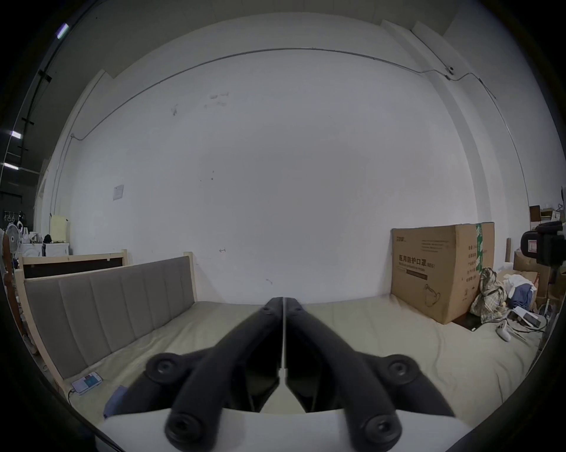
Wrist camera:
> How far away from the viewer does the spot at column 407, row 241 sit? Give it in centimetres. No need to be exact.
90 centimetres
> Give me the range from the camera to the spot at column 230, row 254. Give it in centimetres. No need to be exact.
115 centimetres
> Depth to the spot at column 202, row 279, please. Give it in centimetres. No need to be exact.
115 centimetres
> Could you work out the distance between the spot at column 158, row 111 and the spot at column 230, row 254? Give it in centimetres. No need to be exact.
191 centimetres
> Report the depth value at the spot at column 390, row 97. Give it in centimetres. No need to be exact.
111 centimetres
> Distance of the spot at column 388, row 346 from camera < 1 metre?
yes
